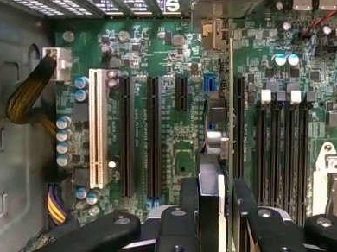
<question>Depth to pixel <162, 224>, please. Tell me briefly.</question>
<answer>Seen from the camera, pixel <162, 224> lies at a depth of 106 millimeters.</answer>
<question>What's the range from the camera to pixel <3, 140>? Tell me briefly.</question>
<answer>Relative to the camera, pixel <3, 140> sits at a depth of 210 millimeters.</answer>
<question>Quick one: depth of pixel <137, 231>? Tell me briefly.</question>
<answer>Pixel <137, 231> is at a depth of 105 millimeters.</answer>
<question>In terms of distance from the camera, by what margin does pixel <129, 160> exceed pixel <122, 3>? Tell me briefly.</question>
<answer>The extra depth of pixel <129, 160> over pixel <122, 3> is 48 millimeters.</answer>
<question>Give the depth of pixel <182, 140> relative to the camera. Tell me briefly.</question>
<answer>Along the camera's viewing axis, pixel <182, 140> is 257 millimeters out.</answer>
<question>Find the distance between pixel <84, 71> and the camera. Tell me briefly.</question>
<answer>The camera sees pixel <84, 71> at a depth of 256 millimeters.</answer>
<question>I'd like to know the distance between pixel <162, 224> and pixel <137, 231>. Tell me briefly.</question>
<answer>The actual distance between pixel <162, 224> and pixel <137, 231> is close to 8 millimeters.</answer>
